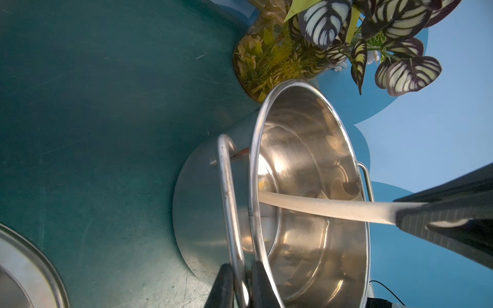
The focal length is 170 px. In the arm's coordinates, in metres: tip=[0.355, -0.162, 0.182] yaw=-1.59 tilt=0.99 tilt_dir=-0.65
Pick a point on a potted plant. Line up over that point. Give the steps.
Potted plant: pixel (326, 32)
Where the gripper would land: (243, 259)
Error right in the picture: about 0.102 m
Error up in the picture: about 0.208 m
Picture right, in the arm's axes = (cos(yaw), sin(yaw)) = (cos(-1.59), sin(-1.59)) = (-0.019, -1.000)
Picture up, in the arm's axes = (-sin(yaw), cos(yaw)) = (1.000, -0.019)
Move = error right * picture right + error up * picture up = 0.102 * (-0.019, -1.000) + 0.208 * (1.000, -0.019) = (0.206, -0.106) m
Target = tip + move = (0.355, -0.162) + (0.206, -0.106) = (0.561, -0.268) m
Distance to move = sqrt(0.206^2 + (-0.106)^2) = 0.232 m
Lined up to begin with (within 0.02 m)? 0.232 >= 0.02, so no
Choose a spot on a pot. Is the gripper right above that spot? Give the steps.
Pot: pixel (295, 157)
Where the gripper would land: (243, 259)
Error right in the picture: about 0.196 m
Error up in the picture: about 0.111 m
Picture right, in the arm's axes = (cos(yaw), sin(yaw)) = (cos(-1.59), sin(-1.59)) = (-0.019, -1.000)
Picture up, in the arm's axes = (-sin(yaw), cos(yaw)) = (1.000, -0.019)
Move = error right * picture right + error up * picture up = 0.196 * (-0.019, -1.000) + 0.111 * (1.000, -0.019) = (0.107, -0.198) m
Target = tip + move = (0.355, -0.162) + (0.107, -0.198) = (0.462, -0.360) m
Distance to move = sqrt(0.107^2 + (-0.198)^2) = 0.225 m
Lined up (within 0.02 m)? 0.225 >= 0.02, so no
